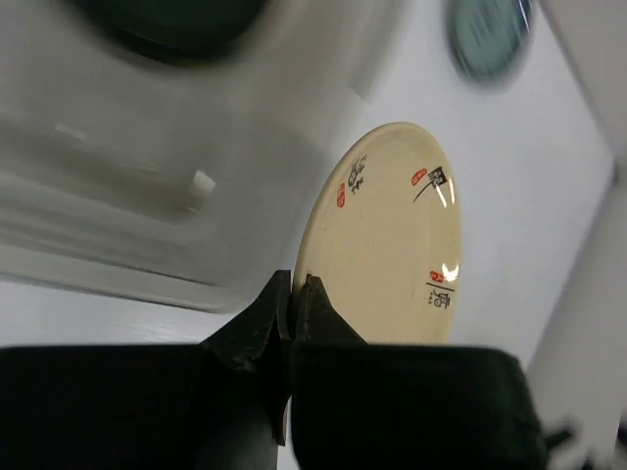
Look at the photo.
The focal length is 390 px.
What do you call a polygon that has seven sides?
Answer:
A heptagon
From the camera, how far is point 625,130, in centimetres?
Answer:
~74.1 cm
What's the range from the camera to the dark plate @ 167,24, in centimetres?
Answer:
~24.6 cm
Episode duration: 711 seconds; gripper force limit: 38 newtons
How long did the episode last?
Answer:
711 seconds
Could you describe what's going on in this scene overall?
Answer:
A black gripper is at the edge of a decorated plate above a white surface. A pale, see-through-looking container sits on the left with something dark green in it, and a blurry greenish object lies near the top right.
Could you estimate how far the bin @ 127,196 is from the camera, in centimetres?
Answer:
~27.2 cm
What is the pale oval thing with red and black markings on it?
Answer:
A plate
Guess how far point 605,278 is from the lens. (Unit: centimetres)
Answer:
~77.3 cm
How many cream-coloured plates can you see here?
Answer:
There is one cream-coloured plate.
